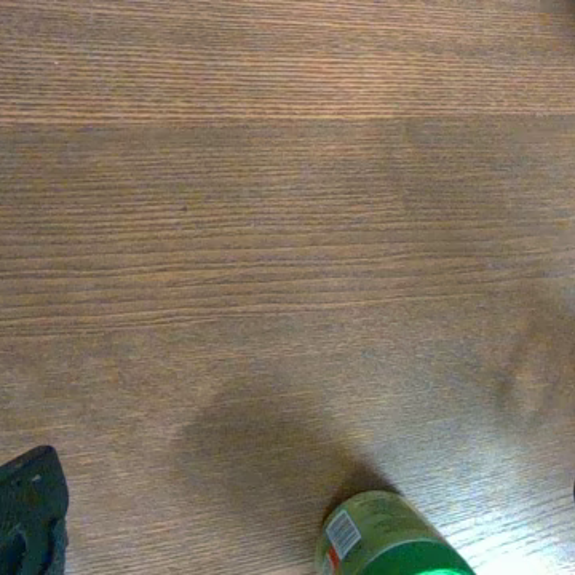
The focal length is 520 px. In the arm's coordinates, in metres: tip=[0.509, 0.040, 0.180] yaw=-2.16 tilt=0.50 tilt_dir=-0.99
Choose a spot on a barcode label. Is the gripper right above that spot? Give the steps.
Barcode label: pixel (342, 532)
Going straight down, the gripper lands at: (245, 351)
Error right in the image ≈ 0.048 m
Error up in the image ≈ -0.090 m
Image right, in the arm's axes = (cos(yaw), sin(yaw)) = (cos(-2.16), sin(-2.16)) = (-0.556, -0.831)
Image up, in the arm's axes = (-sin(yaw), cos(yaw)) = (0.831, -0.556)
Move = error right × image right + error up × image up = 0.048 × (-0.556, -0.831) + (-0.090) × (0.831, -0.556) = (-0.101, 0.010) m
Goal = tip + move = (0.509, 0.040) + (-0.101, 0.010) = (0.408, 0.050) m
Distance to move = √((-0.101)² + 0.010²) = 0.101 m
Lined up (within 0.02 m)? 0.101 ≥ 0.02, so no
